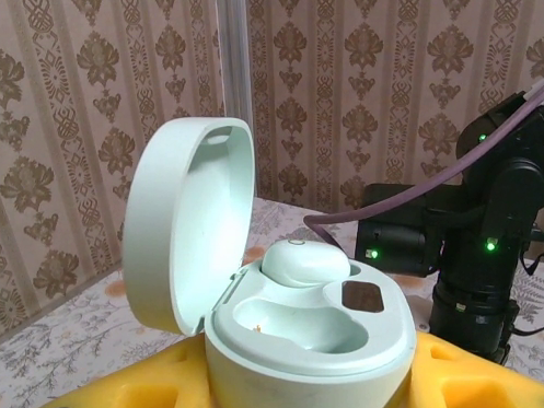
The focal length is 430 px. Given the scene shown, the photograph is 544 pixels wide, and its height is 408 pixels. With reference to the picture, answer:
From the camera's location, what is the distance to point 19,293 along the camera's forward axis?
1.904ft

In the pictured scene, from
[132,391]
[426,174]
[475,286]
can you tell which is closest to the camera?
[132,391]

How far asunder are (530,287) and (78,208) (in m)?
0.65

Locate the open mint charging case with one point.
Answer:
[308, 349]

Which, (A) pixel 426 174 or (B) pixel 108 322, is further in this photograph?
(A) pixel 426 174

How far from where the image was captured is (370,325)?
7.9 cm

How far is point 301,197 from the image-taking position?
2.948 ft

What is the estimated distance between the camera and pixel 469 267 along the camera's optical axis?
31.1 centimetres

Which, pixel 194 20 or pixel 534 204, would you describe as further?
pixel 194 20

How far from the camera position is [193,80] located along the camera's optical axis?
30.53 inches

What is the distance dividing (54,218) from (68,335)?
6.43 inches

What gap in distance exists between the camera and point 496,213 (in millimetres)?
280

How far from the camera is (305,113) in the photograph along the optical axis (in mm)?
811

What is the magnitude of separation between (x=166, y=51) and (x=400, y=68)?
1.259ft

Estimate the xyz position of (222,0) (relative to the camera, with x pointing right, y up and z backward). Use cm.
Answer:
(-8.9, 37.2, -78.1)

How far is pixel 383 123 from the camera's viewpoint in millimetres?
734

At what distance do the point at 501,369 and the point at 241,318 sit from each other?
0.05 meters

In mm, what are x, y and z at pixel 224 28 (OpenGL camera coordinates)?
(-87, 328, -802)
